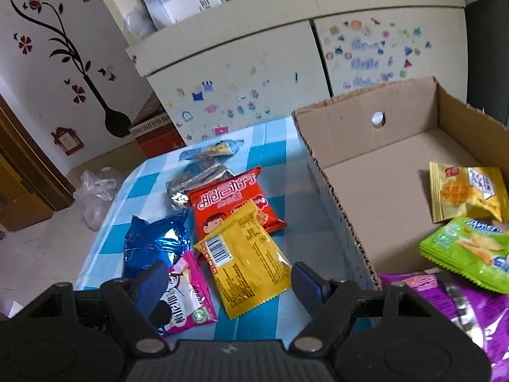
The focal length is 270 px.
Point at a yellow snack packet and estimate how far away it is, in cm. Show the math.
Pixel: (249, 267)
Edge pixels: (221, 223), (265, 301)
Apparent size = sqrt((265 - 221)**2 + (301 - 223)**2) = 90 px
Real size ~ 7.8 cm
Distance from the camera = focal length * real size / apparent size = 270 * 7.8 / 90 = 23.4 cm
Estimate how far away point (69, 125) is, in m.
1.029
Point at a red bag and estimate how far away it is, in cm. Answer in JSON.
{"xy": [213, 202], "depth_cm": 28.7}
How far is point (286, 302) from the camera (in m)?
0.206
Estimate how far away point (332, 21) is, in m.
0.280
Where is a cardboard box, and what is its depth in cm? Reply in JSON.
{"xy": [369, 171], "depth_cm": 25.1}
